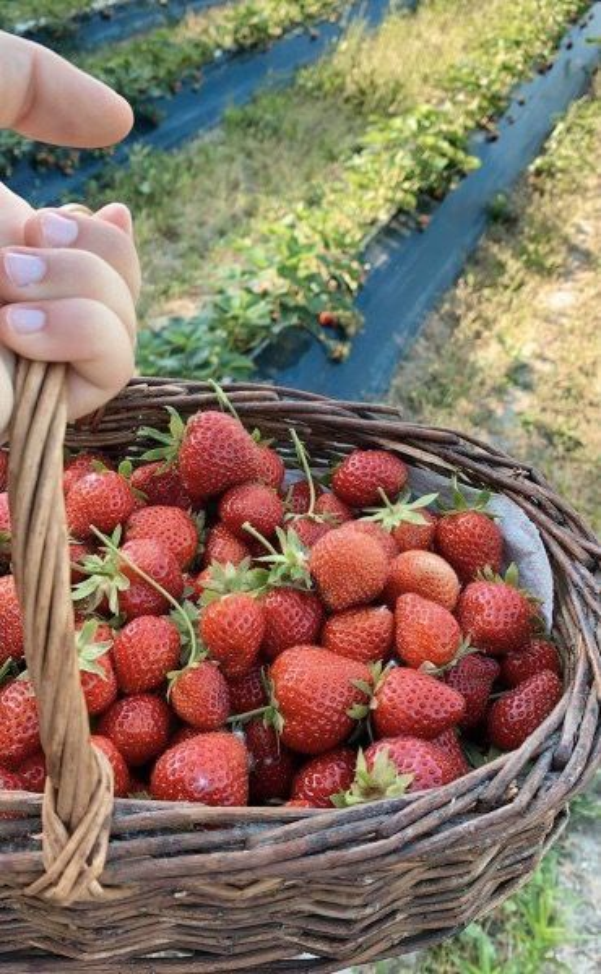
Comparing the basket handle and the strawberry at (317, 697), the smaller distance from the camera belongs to the basket handle.
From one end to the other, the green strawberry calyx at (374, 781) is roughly 27 mm.
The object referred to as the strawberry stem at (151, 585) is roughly 59 mm long.
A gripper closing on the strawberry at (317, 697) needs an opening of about 37 mm.
